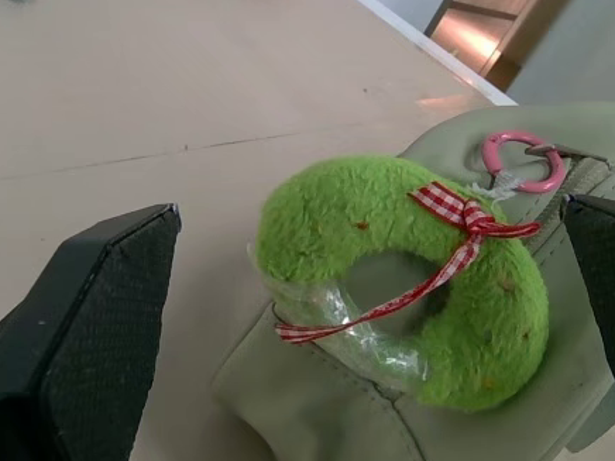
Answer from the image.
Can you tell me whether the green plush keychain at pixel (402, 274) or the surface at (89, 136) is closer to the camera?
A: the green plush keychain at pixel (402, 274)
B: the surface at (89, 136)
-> A
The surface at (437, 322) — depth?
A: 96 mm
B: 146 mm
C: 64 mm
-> B
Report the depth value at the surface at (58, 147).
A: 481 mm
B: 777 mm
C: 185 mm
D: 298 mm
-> D
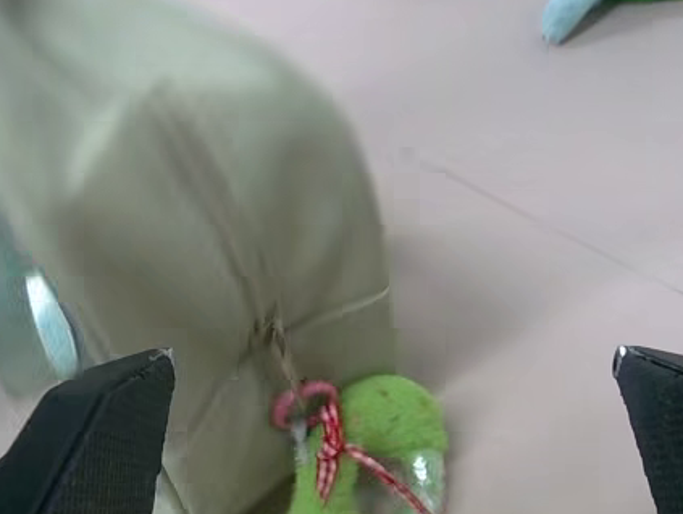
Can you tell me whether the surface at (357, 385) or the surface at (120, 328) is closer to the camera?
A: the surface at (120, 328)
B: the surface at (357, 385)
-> A
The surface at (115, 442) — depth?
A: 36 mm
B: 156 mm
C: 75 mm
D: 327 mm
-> C
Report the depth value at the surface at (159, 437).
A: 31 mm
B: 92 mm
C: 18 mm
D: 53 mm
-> B
